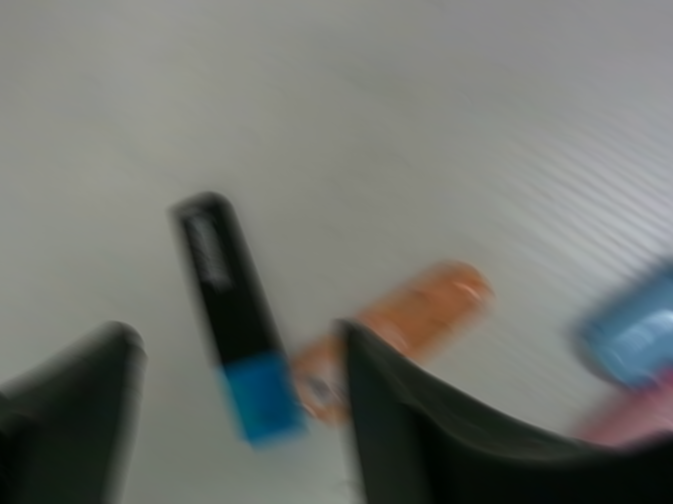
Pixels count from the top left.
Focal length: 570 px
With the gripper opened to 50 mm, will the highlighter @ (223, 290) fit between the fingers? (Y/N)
Y.
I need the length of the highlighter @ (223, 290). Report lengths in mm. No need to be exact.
104 mm.
